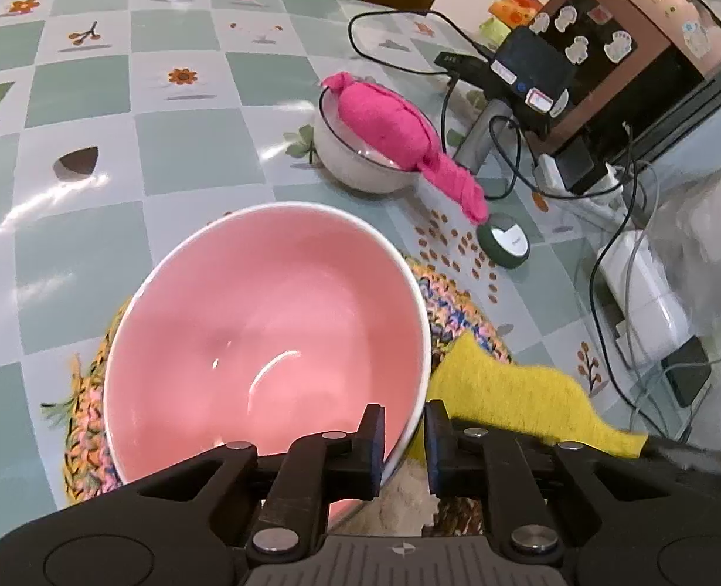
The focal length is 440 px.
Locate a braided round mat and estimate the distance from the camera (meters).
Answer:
[453, 299], 0.361 meters

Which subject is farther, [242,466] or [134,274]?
[134,274]

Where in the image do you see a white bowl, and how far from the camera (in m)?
(360,170), 0.332 m

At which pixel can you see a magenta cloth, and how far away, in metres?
[395, 129], 0.320 metres

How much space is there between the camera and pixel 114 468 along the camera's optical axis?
194mm

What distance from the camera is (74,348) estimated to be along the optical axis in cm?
22.1

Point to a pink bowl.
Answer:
(272, 346)

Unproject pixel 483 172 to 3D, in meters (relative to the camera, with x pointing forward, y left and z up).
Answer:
(0.493, -0.143, 0.144)

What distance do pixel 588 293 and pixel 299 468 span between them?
48.5 centimetres

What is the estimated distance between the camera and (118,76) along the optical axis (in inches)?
12.95

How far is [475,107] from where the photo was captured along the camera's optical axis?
568mm

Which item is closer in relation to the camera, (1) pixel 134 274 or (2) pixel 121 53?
(1) pixel 134 274

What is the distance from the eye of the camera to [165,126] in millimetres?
327

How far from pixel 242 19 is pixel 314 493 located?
541mm

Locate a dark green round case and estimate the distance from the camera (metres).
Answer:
(503, 237), 0.411 metres

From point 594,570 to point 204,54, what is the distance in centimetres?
48.9

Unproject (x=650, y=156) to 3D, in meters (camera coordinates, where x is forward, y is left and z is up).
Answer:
(0.643, -0.517, 0.255)

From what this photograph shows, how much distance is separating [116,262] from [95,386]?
85mm

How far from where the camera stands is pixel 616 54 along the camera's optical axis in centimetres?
43.2

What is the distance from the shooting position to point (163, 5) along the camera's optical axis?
1.316 ft

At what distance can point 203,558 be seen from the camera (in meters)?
0.053

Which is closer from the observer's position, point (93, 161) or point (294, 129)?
point (93, 161)
